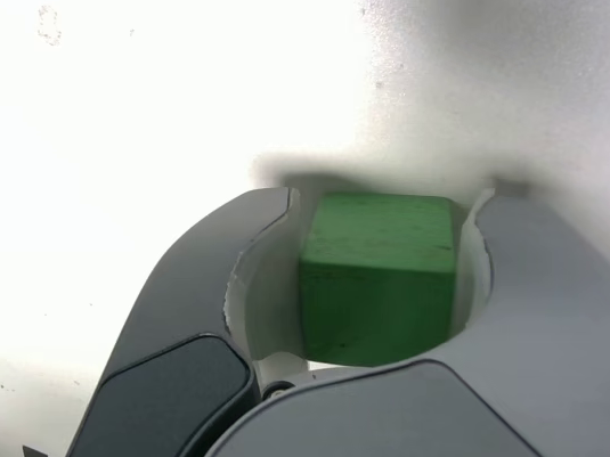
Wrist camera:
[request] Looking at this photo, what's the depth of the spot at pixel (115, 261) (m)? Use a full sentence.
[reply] The distance between the lens and the spot at pixel (115, 261) is 0.190 meters.
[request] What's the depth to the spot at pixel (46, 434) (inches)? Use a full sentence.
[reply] The spot at pixel (46, 434) appears at a camera distance of 11.7 inches.
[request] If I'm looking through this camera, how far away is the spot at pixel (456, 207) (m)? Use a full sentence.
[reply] From the lens, the spot at pixel (456, 207) is about 0.141 meters away.
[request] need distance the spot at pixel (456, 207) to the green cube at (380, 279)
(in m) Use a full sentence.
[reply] The vector from the spot at pixel (456, 207) to the green cube at (380, 279) has a length of 0.045 meters.
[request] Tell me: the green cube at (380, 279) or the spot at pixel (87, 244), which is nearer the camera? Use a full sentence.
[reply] Between the green cube at (380, 279) and the spot at pixel (87, 244), the one that comes first in depth is the green cube at (380, 279).
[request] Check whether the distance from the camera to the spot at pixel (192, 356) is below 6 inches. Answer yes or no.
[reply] Yes.
